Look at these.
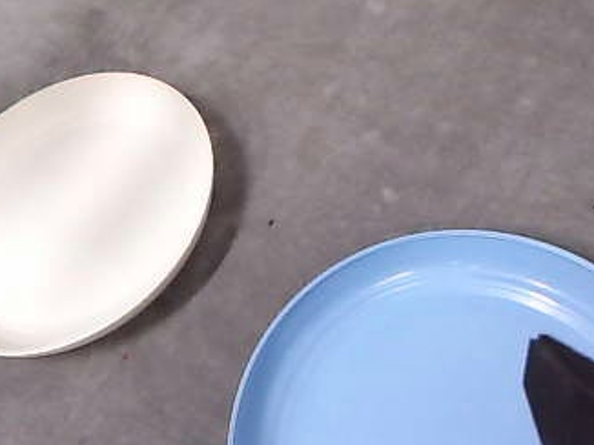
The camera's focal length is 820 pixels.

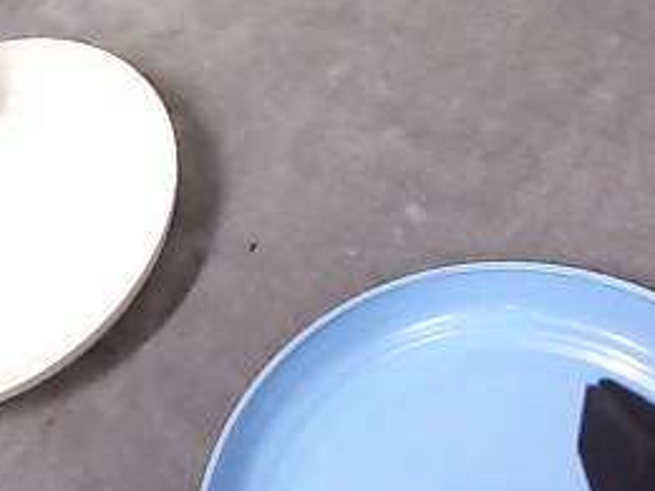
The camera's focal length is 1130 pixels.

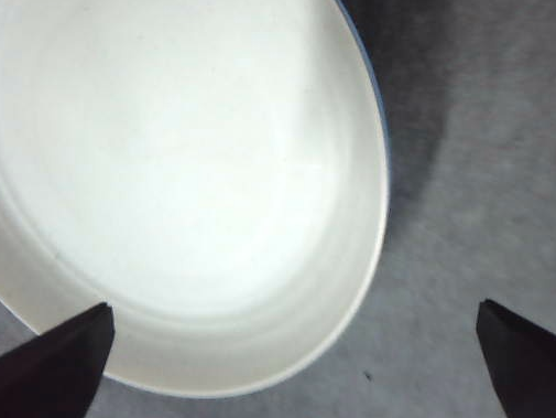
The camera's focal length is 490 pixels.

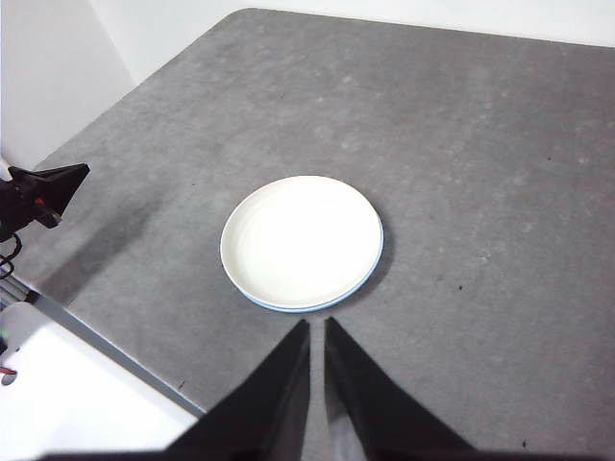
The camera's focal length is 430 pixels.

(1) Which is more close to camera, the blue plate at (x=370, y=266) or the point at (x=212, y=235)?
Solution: The blue plate at (x=370, y=266).
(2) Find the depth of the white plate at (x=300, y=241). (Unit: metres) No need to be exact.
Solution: About 0.57 meters.
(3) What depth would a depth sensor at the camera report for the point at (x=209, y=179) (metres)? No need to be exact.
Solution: About 0.68 meters.
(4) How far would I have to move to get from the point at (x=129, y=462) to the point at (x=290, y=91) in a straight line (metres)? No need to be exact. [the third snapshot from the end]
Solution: About 0.18 meters.
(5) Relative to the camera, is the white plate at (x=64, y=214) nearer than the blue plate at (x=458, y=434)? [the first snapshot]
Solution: Nope.
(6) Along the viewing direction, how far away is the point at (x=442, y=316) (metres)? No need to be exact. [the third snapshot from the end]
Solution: About 0.43 meters.
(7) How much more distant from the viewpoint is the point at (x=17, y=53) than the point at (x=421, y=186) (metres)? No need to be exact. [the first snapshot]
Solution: About 0.16 meters.
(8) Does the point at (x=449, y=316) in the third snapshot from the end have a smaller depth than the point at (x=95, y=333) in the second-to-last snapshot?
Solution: Nope.
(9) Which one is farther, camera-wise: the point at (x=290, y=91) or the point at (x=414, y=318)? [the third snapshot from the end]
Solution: The point at (x=290, y=91).
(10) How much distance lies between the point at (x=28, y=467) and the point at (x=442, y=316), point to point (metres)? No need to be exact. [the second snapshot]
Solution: About 0.17 meters.
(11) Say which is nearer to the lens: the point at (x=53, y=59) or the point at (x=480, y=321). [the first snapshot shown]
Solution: The point at (x=480, y=321).
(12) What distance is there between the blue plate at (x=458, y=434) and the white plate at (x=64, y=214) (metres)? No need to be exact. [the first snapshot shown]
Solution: About 0.27 meters.
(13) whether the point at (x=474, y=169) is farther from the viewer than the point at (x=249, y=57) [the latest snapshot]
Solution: Nope.
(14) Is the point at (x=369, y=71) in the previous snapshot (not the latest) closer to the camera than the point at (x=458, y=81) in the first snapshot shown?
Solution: Yep.
